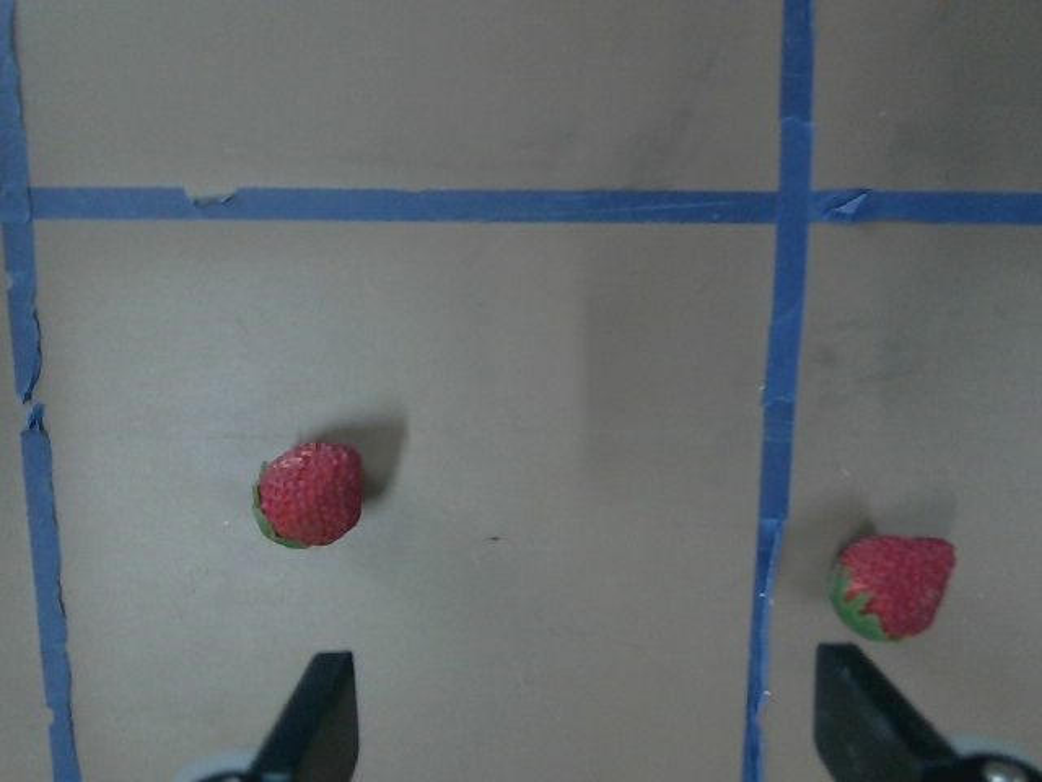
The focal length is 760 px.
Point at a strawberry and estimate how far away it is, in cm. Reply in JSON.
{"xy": [888, 582], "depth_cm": 22.8}
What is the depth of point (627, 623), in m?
0.258
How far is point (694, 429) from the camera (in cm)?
24.7
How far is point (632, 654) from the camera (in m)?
0.260
